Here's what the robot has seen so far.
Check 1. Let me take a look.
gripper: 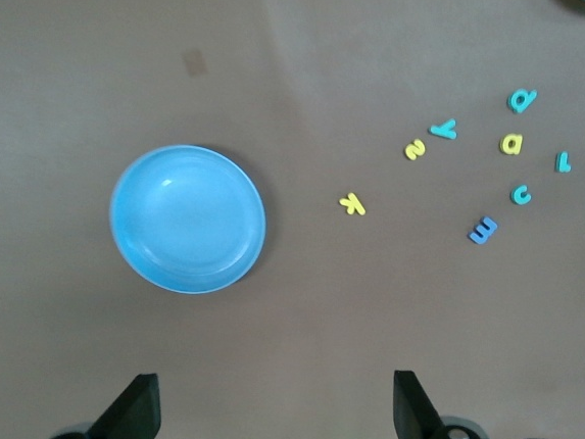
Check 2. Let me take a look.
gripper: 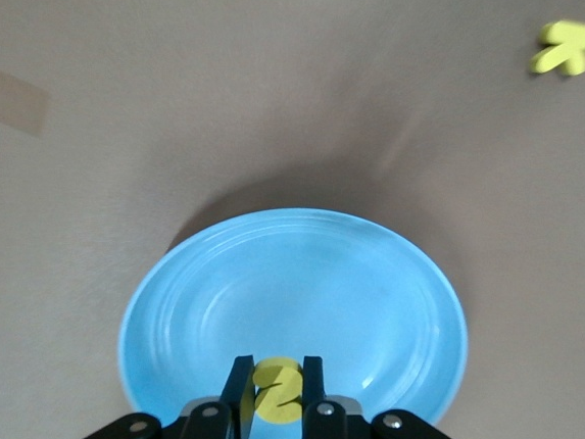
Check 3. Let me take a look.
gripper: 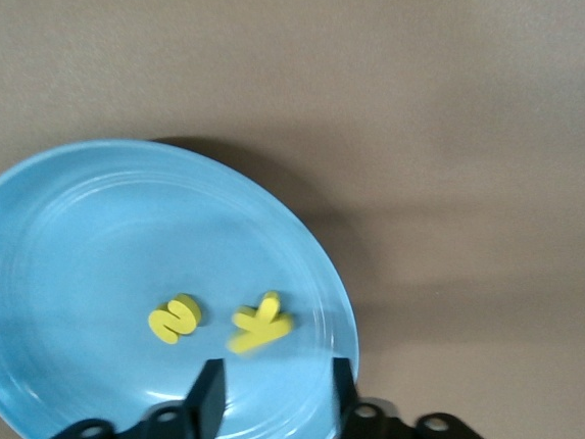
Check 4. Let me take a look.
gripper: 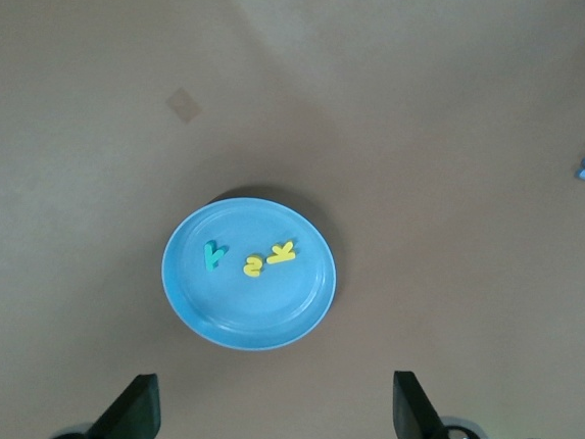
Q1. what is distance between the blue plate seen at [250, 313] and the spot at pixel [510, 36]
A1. Roughly 41.1cm

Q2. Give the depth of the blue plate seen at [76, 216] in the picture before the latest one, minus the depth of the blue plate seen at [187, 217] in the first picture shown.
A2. -34.6cm

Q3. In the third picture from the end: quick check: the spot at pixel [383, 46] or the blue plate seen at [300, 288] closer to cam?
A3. The spot at pixel [383, 46]

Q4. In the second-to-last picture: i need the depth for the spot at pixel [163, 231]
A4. Roughly 18.8cm

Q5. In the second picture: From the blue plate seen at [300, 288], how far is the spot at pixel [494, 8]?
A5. Roughly 17.0cm

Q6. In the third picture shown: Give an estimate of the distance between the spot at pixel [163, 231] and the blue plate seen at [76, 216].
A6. Roughly 4.2cm

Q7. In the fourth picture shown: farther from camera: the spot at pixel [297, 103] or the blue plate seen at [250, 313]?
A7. The blue plate seen at [250, 313]

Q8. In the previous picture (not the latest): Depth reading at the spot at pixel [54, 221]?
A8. Roughly 18.9cm

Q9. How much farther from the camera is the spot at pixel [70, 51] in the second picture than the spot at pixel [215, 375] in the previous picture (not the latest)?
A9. 3.7cm

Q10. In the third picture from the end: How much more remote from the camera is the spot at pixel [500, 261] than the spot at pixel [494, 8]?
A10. Roughly 4.8cm

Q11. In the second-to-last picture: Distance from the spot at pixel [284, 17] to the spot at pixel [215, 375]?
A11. Roughly 14.1cm

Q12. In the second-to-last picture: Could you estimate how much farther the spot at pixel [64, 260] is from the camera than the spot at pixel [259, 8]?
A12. Roughly 3.9cm

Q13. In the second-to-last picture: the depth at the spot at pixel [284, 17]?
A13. Roughly 15.9cm

